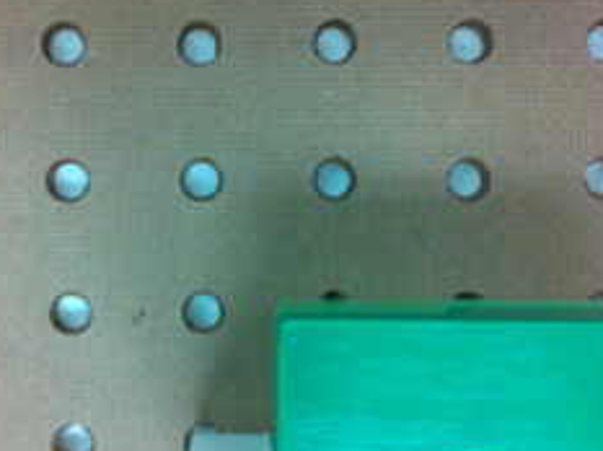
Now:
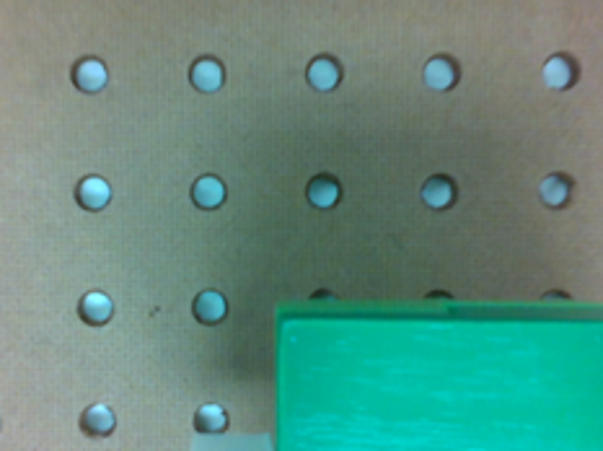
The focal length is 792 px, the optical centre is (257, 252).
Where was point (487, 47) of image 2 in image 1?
[523, 12]
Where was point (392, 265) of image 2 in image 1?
[412, 264]
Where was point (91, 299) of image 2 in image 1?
[66, 303]
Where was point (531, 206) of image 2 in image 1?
[575, 195]
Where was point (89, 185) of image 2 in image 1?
[63, 171]
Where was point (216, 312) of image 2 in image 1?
[210, 318]
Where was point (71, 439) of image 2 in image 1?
out of view
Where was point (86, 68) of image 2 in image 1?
[60, 37]
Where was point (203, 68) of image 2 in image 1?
[194, 37]
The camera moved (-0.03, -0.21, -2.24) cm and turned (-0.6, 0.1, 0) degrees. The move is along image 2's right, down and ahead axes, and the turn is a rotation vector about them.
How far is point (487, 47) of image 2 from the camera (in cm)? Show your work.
Match in image 1: (523, 12)
Lens distortion: small
With the camera's turn undone = (523, 12) rotated by (0.6, -0.1, 0) degrees = (522, 3)
Disparity in y = 3 − 47 = -44 px
Pixels from centre = 3 − 252 = -249 px
Depth = (focal length × move down − pixels from centre × move ahead) ÷ disparity = (792 × (-0.21) − (-249) × (-2.24)) ÷ (-44) = (-166.32 − 557.76) ÷ (-44) = -724.08 ÷ (-44) = 16.5 cm
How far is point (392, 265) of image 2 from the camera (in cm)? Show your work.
Match in image 1: (412, 264)
Lens distortion: small
With the camera's turn undone = (412, 264) rotated by (0.6, -0.1, 0) degrees = (411, 256)
Disparity in x = 411 − 392 = 19 px
Pixels from centre = 411 − 257 = 154 px
Depth = (focal length × move right − pixels from centre × move ahead) ÷ disparity = (792 × (-0.03) − 154 × (-2.24)) ÷ 19 = (-23.76 − (-344.96)) ÷ 19 = 321.2 ÷ 19 = 16.9 cm
